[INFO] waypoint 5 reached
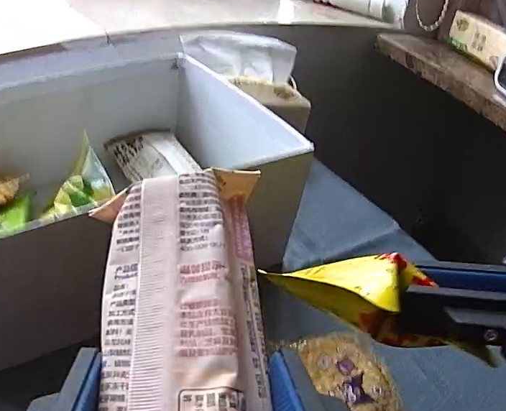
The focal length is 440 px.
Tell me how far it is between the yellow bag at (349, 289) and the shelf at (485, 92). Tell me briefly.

Just about 578 mm.

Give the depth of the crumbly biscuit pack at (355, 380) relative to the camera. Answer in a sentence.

The camera is 291 mm from the crumbly biscuit pack at (355, 380).

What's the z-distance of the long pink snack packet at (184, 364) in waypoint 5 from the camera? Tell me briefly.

Around 104 mm.

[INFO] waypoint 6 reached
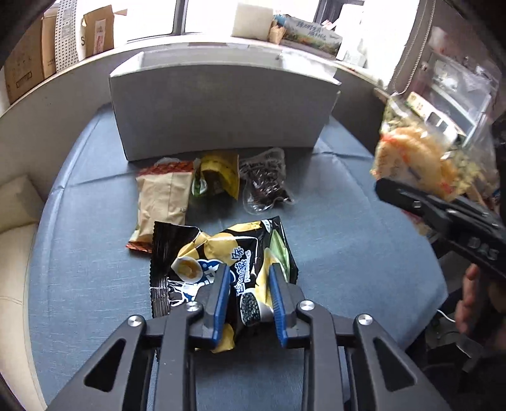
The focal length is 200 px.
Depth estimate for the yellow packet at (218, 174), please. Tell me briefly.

Roughly 177 mm.

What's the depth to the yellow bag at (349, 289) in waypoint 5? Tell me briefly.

163 mm from the camera.

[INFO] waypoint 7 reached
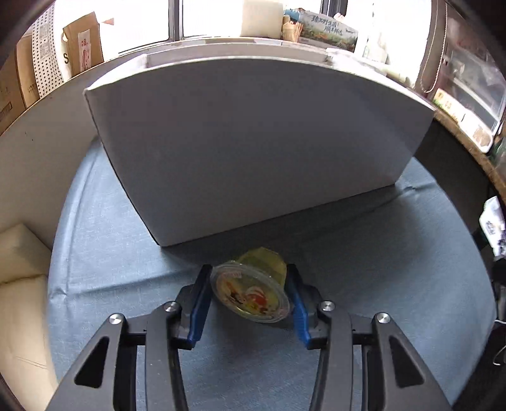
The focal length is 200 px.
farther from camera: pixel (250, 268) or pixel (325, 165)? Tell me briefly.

Farther: pixel (325, 165)

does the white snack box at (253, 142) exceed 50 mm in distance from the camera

Yep

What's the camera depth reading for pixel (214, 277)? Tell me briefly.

Approximately 107 mm.

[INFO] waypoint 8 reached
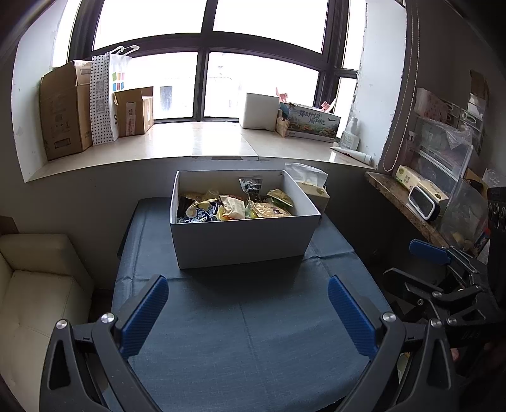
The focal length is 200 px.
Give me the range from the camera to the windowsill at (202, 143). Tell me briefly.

Estimated at 626 mm.

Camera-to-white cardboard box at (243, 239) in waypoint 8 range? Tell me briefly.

The depth is 363 mm.

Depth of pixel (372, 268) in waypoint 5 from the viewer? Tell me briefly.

It's 165 mm away.

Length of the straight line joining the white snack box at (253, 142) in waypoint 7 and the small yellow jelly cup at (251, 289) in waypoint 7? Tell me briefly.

~78 mm

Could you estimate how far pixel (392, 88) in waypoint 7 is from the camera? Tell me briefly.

It's 81 mm away.

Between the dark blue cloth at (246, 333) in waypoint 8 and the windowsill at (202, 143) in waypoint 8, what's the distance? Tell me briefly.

Straight line: 589 mm.

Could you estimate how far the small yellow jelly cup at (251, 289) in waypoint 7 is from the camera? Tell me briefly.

Roughly 101 mm from the viewpoint.

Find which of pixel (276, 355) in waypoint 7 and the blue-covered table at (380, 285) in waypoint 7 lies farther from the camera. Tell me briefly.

The blue-covered table at (380, 285) in waypoint 7 is farther.

